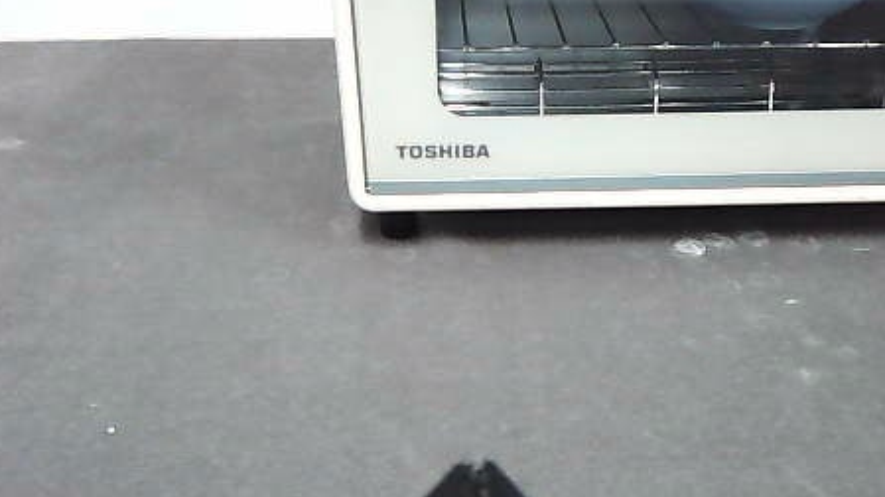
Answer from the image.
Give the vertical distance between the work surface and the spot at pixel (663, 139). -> ~0.054 m
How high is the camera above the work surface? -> ~0.210 m
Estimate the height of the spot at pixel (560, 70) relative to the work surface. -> ~0.086 m
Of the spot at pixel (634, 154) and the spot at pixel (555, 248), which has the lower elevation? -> The spot at pixel (555, 248)
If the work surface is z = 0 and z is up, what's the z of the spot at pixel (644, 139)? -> ~0.055 m
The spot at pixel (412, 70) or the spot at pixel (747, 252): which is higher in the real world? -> The spot at pixel (412, 70)
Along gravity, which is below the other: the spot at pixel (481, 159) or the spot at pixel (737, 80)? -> The spot at pixel (481, 159)
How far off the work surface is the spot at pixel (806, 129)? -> ~0.057 m
